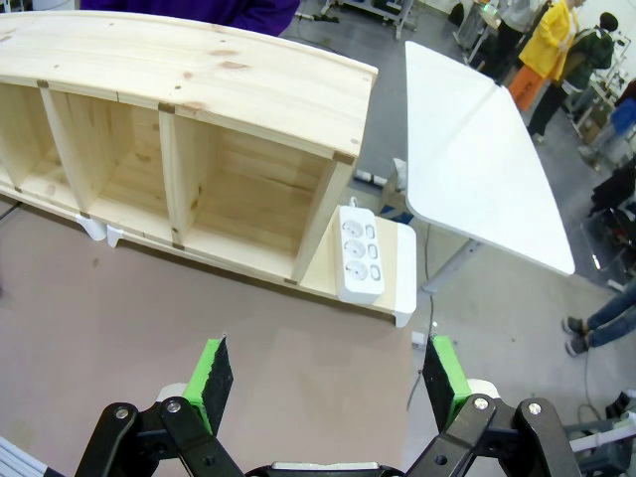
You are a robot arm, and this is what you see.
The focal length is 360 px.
Q: Is it more than 200 mm from the camera to the surface at [138, 67]?
A: yes
Q: The surface at [561, 178] vs the surface at [273, 51], which is nearer the lens?
A: surface at [273, 51]
Q: Give the depth of the surface at [534, 350] relative to the camera. Answer in millimetres. Just the number.
A: 1801
Q: Work out how far the surface at [113, 209] is from the camera's viewpoint. Answer in millimetres. Just the number.
A: 543
Q: How far from the camera would you say the surface at [302, 334] is in millimetres? Just the number.
A: 587
Q: Tell me the distance from the viewpoint to the surface at [503, 358]. Answer in millimetres. Just the number.
A: 1720
Q: dist the surface at [273, 51] to the surface at [561, 178] in millimetres? Just the number.
A: 3749
Q: How much distance lies between the surface at [503, 358] and the surface at [113, 209], point to point in millimetres? Just the number.
A: 1914
